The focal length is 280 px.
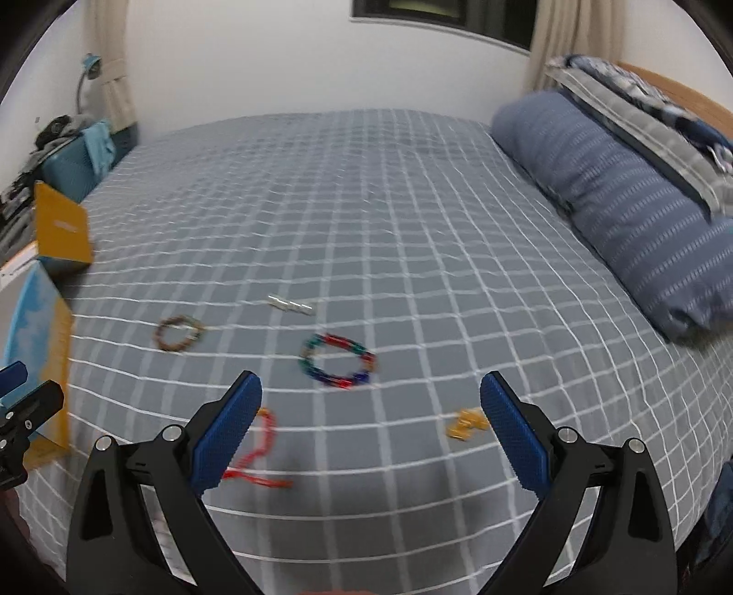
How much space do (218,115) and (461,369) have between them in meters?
1.200

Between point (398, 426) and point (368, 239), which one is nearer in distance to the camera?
point (398, 426)

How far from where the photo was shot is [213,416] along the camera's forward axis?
7.3 centimetres

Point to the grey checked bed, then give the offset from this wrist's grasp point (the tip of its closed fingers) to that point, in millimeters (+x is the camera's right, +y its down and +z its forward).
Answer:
[367,206], offset (-13, -202, 362)

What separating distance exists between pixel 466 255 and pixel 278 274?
0.861 feet

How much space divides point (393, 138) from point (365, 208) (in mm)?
412

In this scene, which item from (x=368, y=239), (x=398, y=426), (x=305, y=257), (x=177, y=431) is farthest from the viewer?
(x=368, y=239)

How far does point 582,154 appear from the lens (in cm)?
43.2

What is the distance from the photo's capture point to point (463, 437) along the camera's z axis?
20.7cm

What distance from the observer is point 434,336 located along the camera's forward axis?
0.283 m

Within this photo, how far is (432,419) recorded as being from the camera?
0.720ft

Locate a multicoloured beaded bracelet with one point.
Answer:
[338, 360]

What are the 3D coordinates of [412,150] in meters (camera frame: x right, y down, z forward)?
(0.112, -0.423, 0.723)

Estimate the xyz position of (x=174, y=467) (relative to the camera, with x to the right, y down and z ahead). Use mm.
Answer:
(-51, 43, 48)

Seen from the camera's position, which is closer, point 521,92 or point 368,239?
point 368,239

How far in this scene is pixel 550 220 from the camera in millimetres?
521

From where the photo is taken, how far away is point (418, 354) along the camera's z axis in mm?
266

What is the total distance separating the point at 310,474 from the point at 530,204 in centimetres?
67.4

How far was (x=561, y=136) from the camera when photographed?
0.485m
